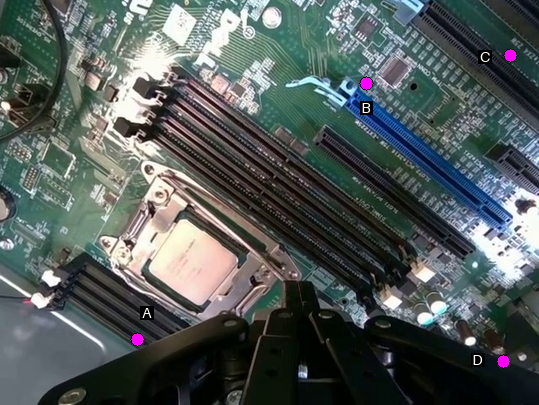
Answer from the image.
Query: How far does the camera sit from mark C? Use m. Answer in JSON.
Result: {"value_m": 0.131}
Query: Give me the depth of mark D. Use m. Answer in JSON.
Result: {"value_m": 0.085}
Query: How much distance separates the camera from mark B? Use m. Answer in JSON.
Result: {"value_m": 0.143}
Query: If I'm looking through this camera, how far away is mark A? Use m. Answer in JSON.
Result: {"value_m": 0.212}
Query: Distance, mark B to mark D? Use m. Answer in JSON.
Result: {"value_m": 0.111}
